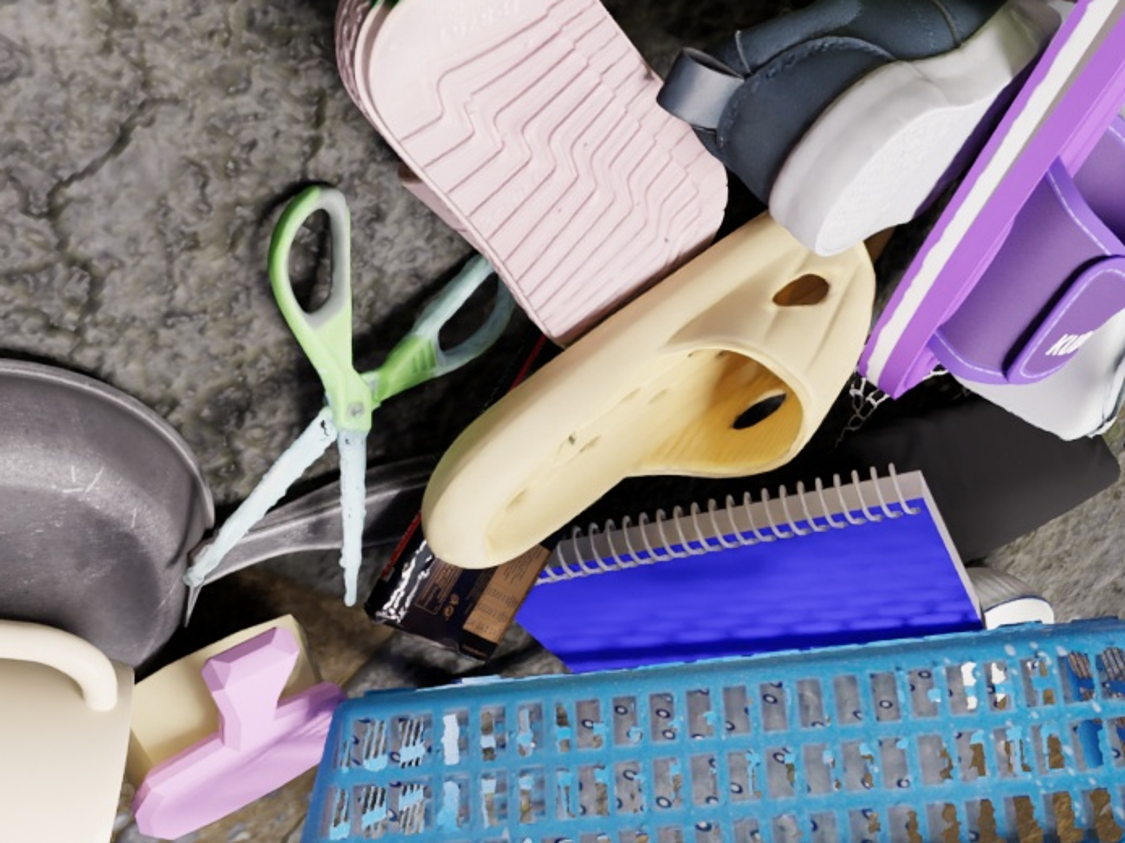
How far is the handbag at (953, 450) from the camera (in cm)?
79.8
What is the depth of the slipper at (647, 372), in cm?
60.9
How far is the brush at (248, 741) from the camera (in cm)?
56.1
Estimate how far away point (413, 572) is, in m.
0.619
